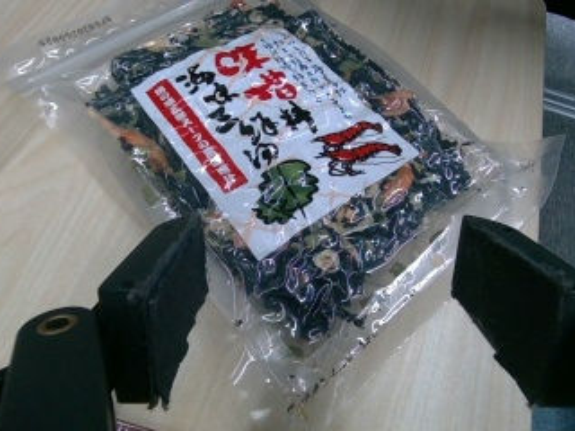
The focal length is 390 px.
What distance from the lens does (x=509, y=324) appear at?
0.261 feet

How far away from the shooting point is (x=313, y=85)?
0.687 ft

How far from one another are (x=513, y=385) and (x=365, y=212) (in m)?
0.095

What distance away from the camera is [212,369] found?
0.512 feet

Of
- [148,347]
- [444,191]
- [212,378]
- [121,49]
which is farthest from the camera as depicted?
[121,49]

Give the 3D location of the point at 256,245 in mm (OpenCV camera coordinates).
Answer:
(-13, 13, 165)

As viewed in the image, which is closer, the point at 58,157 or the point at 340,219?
the point at 340,219

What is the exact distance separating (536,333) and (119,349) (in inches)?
2.99

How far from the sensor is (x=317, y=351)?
0.510 ft

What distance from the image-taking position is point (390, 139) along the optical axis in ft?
0.647

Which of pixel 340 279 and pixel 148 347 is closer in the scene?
pixel 148 347

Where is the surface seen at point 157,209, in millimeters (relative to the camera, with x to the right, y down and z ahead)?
(-57, -3, 173)

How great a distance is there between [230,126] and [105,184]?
0.222ft

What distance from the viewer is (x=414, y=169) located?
191mm

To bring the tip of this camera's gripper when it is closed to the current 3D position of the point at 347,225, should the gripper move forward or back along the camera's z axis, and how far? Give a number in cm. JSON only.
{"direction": "forward", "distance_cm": 5.9}

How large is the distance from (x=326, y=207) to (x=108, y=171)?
0.360ft

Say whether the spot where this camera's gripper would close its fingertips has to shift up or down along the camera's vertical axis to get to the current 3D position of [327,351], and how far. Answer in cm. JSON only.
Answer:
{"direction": "down", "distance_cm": 4.7}

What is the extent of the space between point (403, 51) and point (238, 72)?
0.375ft

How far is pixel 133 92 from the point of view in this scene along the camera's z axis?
0.205 meters

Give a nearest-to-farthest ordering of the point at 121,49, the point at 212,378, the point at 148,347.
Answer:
the point at 148,347, the point at 212,378, the point at 121,49

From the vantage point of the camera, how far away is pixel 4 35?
0.235 meters

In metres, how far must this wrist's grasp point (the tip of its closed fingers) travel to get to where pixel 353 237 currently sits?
0.059

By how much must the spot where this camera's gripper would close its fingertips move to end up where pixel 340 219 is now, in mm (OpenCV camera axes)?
(11, -5, 59)

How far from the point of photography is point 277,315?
0.511ft

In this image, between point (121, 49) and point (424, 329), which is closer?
point (424, 329)

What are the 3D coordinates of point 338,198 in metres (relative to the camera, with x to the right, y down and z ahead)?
(0.023, -0.008, 0.177)
